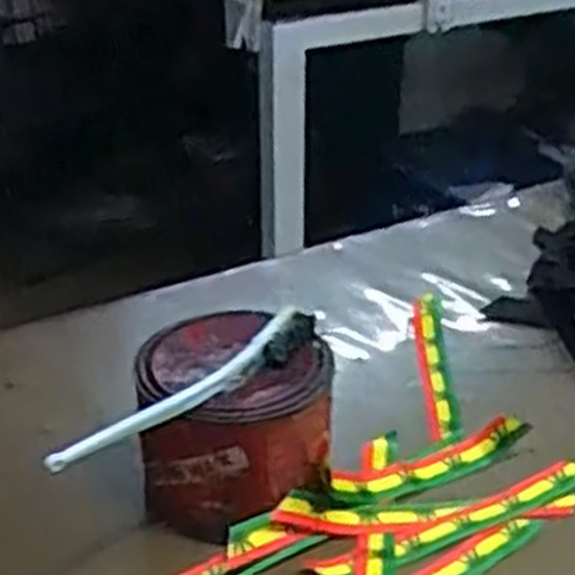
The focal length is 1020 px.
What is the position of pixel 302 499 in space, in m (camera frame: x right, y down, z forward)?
(0.008, 0.111, 0.528)

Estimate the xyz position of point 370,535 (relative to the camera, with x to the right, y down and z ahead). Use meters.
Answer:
(0.045, 0.132, 0.536)

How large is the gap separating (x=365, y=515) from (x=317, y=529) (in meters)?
0.031

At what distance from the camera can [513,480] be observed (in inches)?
22.80

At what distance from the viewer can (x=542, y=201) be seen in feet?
2.981

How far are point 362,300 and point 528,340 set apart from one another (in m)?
0.139

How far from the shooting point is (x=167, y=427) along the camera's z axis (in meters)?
0.509

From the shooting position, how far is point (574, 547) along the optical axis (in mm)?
534

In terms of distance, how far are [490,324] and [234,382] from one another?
0.273 metres

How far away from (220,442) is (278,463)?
0.106ft

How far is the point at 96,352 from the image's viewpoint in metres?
0.726

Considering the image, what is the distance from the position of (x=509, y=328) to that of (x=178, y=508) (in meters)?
0.306

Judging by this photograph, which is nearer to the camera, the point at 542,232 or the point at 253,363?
the point at 253,363

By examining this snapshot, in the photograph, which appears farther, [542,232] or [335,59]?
[335,59]

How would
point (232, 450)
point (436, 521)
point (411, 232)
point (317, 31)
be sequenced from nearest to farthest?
point (232, 450)
point (436, 521)
point (411, 232)
point (317, 31)

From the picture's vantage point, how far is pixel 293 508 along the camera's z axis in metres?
0.526

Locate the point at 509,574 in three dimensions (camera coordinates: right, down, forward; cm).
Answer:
(11.4, 14.7, 51.6)

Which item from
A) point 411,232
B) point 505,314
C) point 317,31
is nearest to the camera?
point 505,314

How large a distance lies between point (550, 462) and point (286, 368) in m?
0.170

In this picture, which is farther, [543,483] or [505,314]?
[505,314]

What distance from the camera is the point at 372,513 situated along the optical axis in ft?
1.794

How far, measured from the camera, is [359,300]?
0.805m

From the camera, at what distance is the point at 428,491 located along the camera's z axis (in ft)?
1.875
